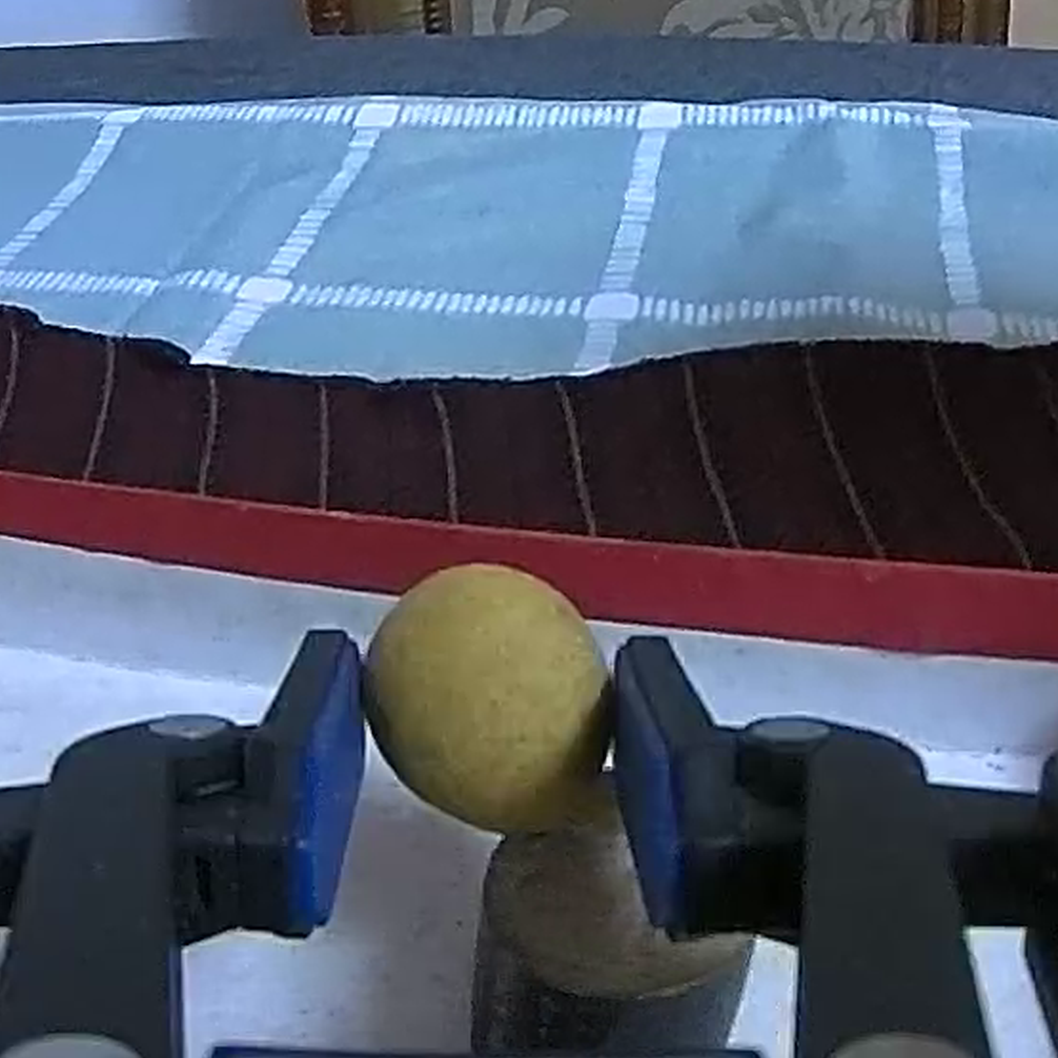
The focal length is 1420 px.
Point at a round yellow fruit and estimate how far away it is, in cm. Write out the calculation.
Position in the image: (485, 679)
Opposite edges: (487, 565), (487, 828)
Span in pixels = 828 - 565 = 263 px
Actual span: about 2.7 cm
Distance from the camera = focal length * actual span / span in pixels = 1420 * 2.7 / 263 = 14.6 cm
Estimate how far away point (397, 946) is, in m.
0.184
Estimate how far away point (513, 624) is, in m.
0.139
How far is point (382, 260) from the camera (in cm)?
38.5
